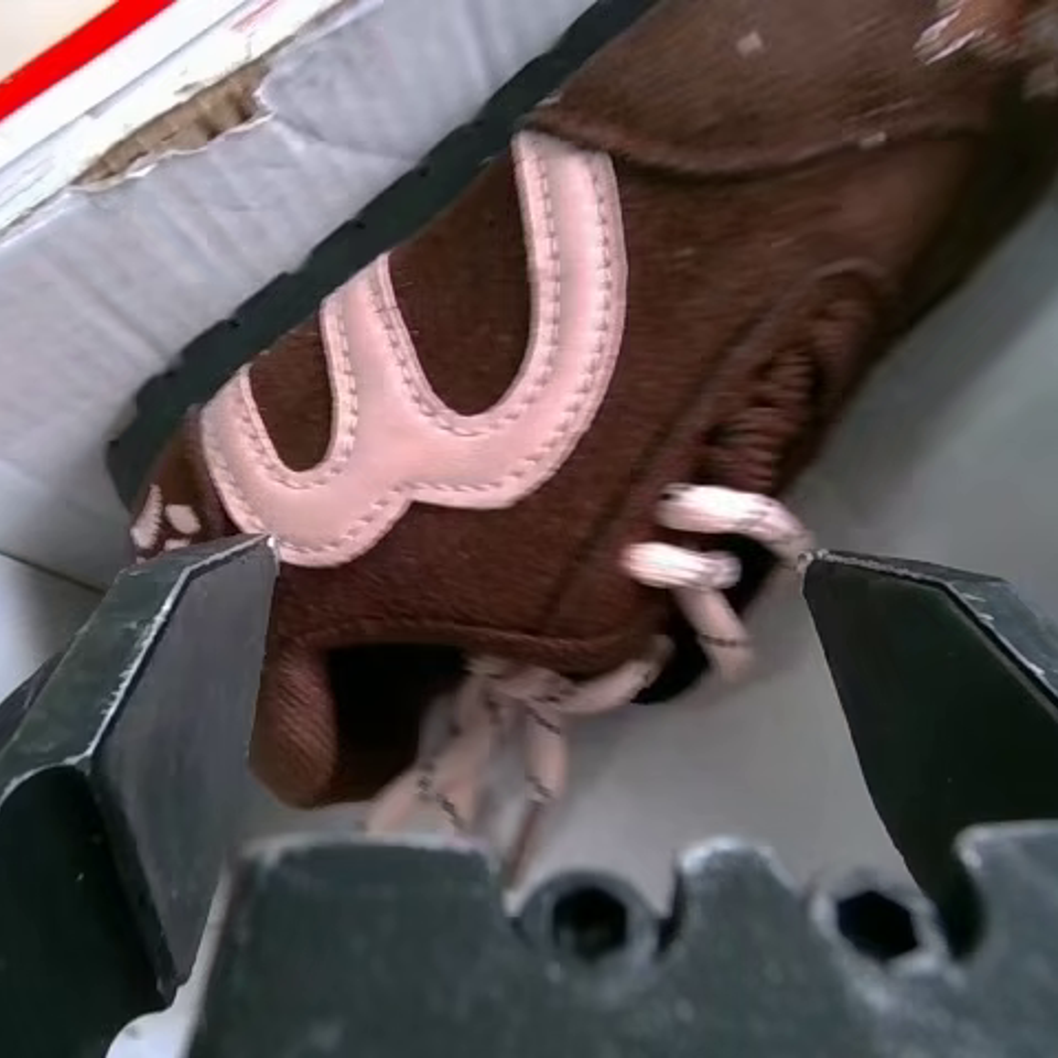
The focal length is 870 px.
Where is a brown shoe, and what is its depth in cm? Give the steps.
Location: (662, 292)
Edge pixels: (482, 175), (801, 537)
Span in the image = √((801 - 482)² + (537 - 175)²) = 482 px
Physical span ≈ 6.9 cm
Depth = focal length × physical span / span in the image = 870 × 6.9 / 482 = 12.5 cm
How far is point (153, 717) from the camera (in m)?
0.07
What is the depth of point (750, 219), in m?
0.12
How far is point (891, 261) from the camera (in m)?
0.12
